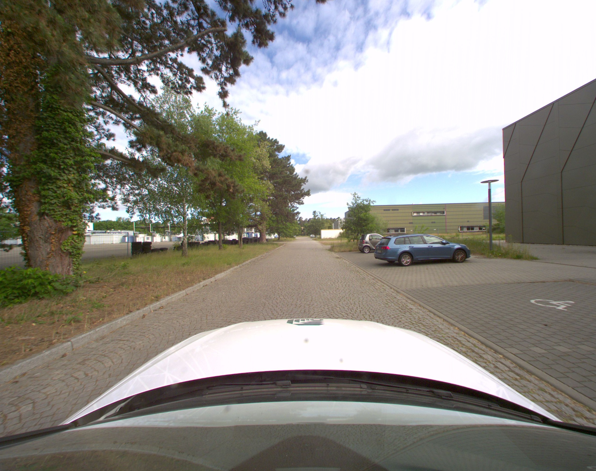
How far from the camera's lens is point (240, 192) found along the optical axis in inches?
412

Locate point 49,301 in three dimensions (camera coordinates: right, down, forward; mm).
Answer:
(-5022, 1319, 4434)

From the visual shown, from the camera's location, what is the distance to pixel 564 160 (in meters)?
15.0

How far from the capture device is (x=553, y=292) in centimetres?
540

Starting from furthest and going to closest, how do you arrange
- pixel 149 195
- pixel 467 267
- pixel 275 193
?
1. pixel 275 193
2. pixel 149 195
3. pixel 467 267

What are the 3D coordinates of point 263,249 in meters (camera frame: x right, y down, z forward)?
(-3.81, 1.49, 22.20)

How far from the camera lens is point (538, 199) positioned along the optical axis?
54.6 ft

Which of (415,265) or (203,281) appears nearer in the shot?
(203,281)

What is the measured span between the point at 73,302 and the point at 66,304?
4.7 inches

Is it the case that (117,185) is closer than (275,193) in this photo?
Yes

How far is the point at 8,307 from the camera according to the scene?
4.10m

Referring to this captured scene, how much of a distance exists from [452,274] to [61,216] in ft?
37.2

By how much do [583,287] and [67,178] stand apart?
41.9 feet

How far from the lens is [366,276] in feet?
28.2

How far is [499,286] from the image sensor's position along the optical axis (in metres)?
6.14

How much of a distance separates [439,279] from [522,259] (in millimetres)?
6502

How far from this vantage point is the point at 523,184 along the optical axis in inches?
705

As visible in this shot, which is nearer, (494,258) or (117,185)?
(117,185)

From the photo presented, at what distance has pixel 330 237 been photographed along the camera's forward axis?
193 feet

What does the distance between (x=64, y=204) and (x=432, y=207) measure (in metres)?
83.3

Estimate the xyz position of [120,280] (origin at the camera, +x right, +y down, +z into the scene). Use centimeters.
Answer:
(-537, 135, 658)

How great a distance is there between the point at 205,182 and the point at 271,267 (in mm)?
4820

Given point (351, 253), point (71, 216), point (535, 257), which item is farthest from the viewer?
point (351, 253)
